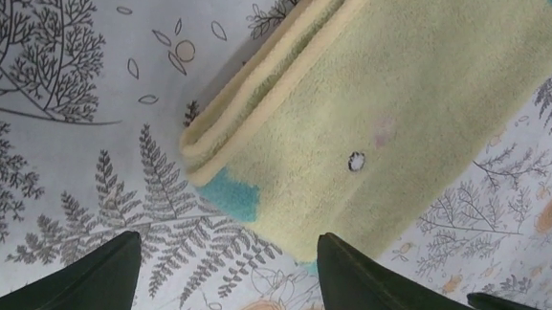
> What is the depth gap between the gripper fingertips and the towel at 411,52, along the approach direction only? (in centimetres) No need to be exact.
7 cm in the pointing direction.
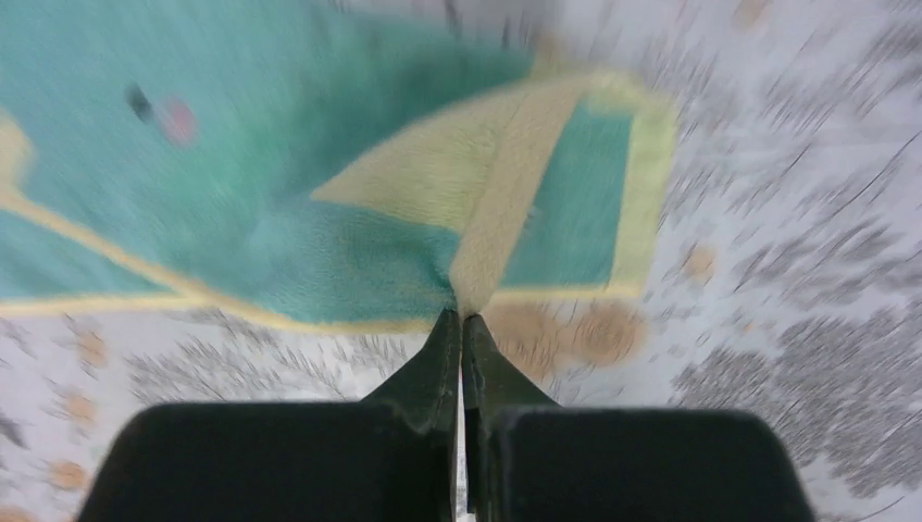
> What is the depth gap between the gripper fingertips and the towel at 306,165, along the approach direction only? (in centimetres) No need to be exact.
7 cm in the pointing direction.
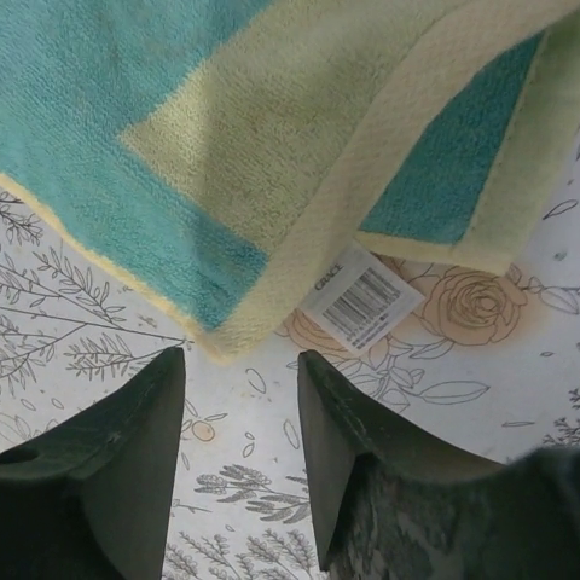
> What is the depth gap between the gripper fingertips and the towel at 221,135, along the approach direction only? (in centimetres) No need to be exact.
5 cm in the pointing direction.
